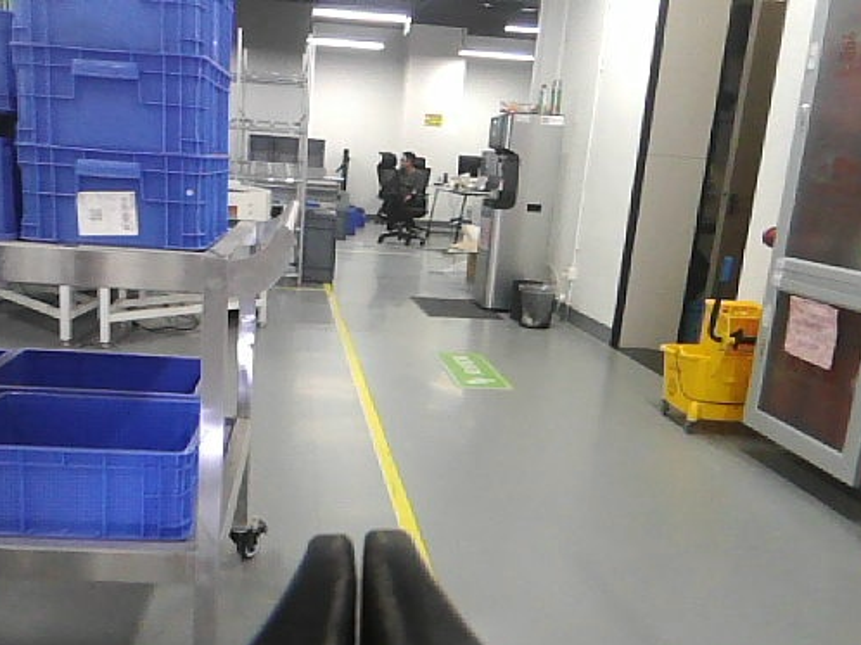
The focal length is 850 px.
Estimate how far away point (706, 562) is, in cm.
241.5
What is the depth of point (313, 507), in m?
2.585
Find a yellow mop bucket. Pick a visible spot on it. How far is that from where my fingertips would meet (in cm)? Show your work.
Where the fingertips would meet: pixel (367, 591), depth: about 12.0 cm
Yellow mop bucket: pixel (704, 372), depth: about 356.6 cm
Forward = object depth - fingertip depth = 356.6 - 12.0 = 344.6 cm
Right of the fingertips: about 140.6 cm
Down from the fingertips: about -5.4 cm
Straight-line distance = sqrt(forward^2 + right^2 + down^2) = sqrt(344.6^2 + 140.6^2 + (-5.4)^2) = 372.2 cm
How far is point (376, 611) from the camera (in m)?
0.095
